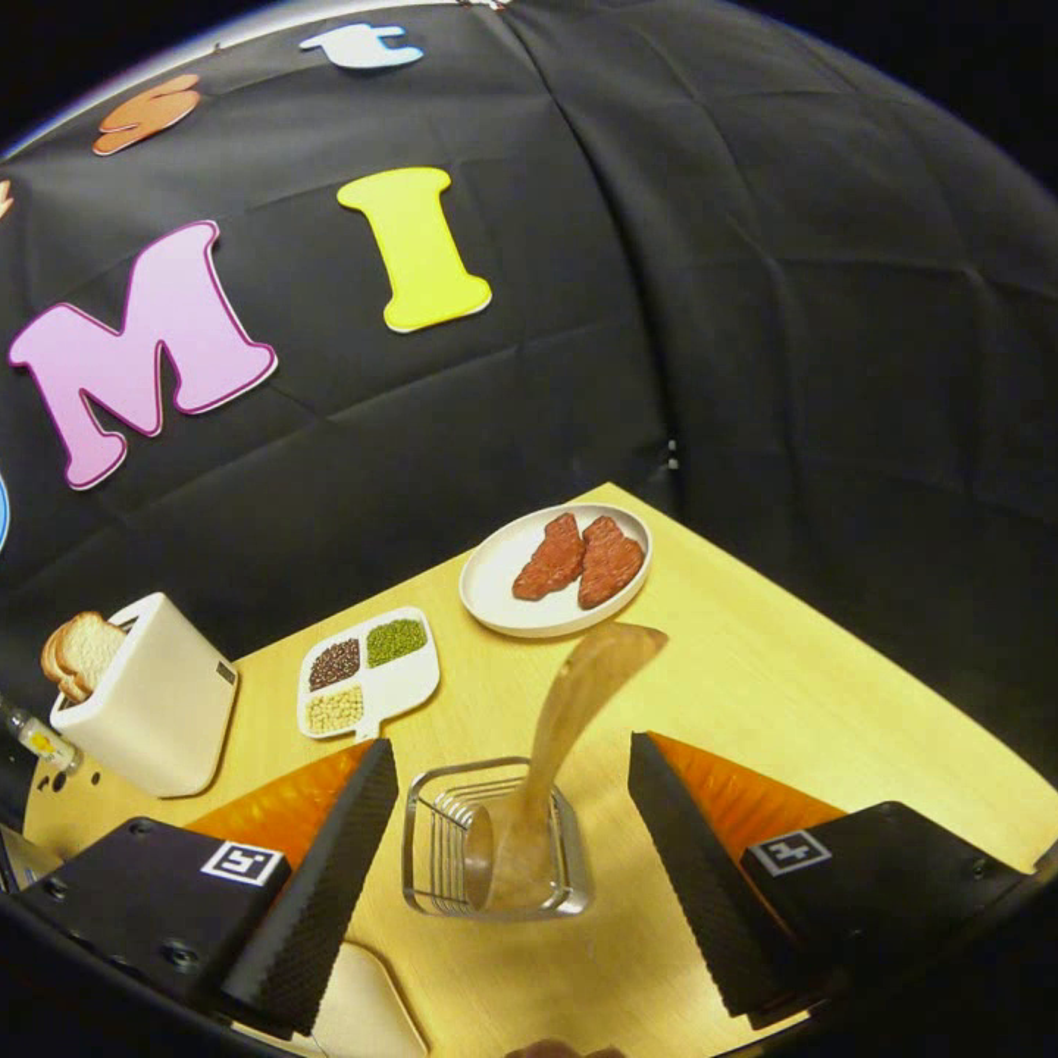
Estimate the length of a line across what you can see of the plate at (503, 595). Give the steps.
Actual size ≈ 19.5 cm
Edge pixels: (465, 606), (651, 537)
Apparent size = √((651 - 465)² + (606 - 537)²) = 198 px
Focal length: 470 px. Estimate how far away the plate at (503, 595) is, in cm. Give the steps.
Depth = focal length × actual size / apparent size = 470 × 19.5 / 198 = 46.3 cm
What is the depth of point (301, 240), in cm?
44.2
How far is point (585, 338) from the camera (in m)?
0.66
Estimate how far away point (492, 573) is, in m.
0.49
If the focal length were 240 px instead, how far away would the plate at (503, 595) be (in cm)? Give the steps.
Depth = focal length × actual size / apparent size = 240 × 19.5 / 198 = 23.6 cm
